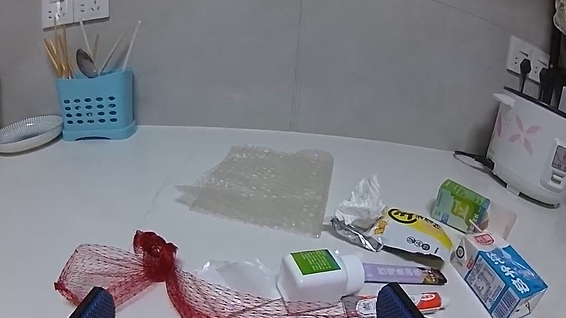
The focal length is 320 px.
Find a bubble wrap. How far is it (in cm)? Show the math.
Location: (269, 188)
Edges: (205, 171), (328, 195)
Size in the image = √((328 − 205)² + (195 − 171)²) = 125 px
Physical size ≈ 18.2 cm
Depth = focal length × physical size ÷ size in the image = 320 × 18.2 ÷ 125 = 46.6 cm
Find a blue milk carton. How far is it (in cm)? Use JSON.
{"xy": [500, 283], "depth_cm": 23.6}
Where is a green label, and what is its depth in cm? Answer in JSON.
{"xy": [315, 261], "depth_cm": 25.8}
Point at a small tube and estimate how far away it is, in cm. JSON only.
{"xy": [428, 302], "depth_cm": 24.8}
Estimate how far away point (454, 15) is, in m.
0.492
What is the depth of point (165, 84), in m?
0.611
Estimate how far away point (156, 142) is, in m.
0.581
